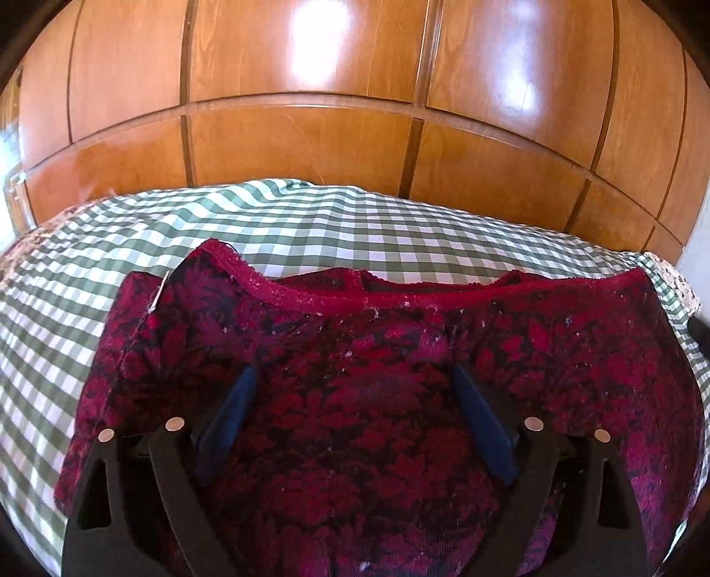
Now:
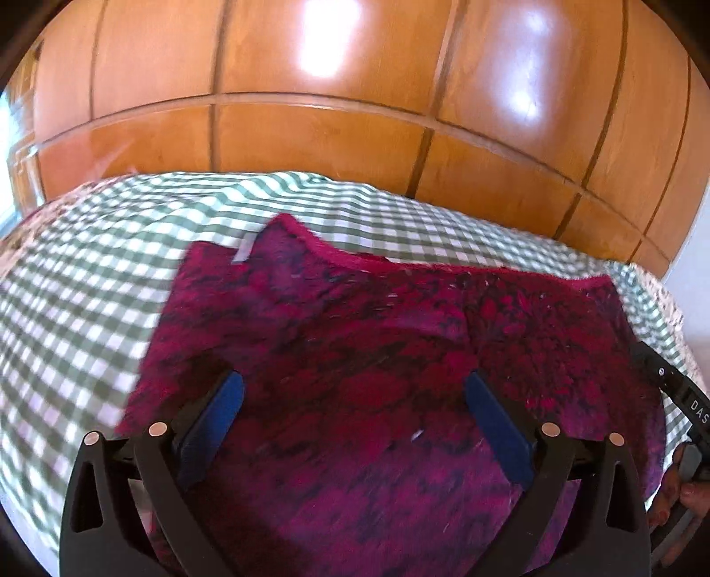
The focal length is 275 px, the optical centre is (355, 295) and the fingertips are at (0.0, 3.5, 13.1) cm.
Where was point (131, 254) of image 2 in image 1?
[92, 284]
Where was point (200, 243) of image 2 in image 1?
[134, 276]
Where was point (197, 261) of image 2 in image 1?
[129, 298]
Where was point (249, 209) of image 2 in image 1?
[213, 225]
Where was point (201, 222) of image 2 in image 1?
[161, 244]
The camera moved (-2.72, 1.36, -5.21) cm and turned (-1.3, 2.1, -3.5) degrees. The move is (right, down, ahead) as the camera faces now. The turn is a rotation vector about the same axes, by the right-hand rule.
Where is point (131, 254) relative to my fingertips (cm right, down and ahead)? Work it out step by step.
Match in image 1: (92, 284)
Lens distortion: too large to triangulate
Depth ~ 22.0 cm
Right of the camera ~ -24.1 cm
Down from the camera ~ -4.5 cm
From the fingertips = (right, down, depth) - fingertips = (-24.1, -4.5, 22.0) - (0.0, 3.5, 13.1) = (-24.1, -8.0, 8.9) cm
Is that point where the fingertips would close? no
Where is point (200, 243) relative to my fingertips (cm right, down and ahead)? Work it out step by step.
Match in image 1: (134, 276)
Lens distortion: too large to triangulate
Depth ~ 17.1 cm
Right of the camera ~ -11.0 cm
Down from the camera ~ -3.7 cm
From the fingertips = (right, down, depth) - fingertips = (-11.0, -3.7, 17.1) - (0.0, 3.5, 13.1) = (-11.0, -7.2, 4.0) cm
Is that point where the fingertips would close? no
